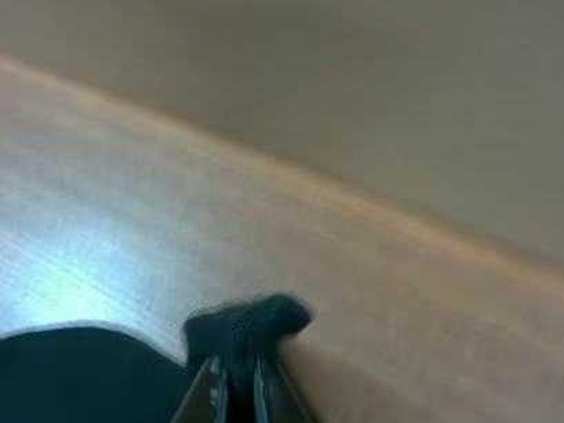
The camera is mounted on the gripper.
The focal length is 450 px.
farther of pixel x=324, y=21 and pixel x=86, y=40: Pixel x=86, y=40.
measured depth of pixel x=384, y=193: 28.6 cm.
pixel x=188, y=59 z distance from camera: 27.1 cm.
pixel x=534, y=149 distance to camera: 20.3 cm.
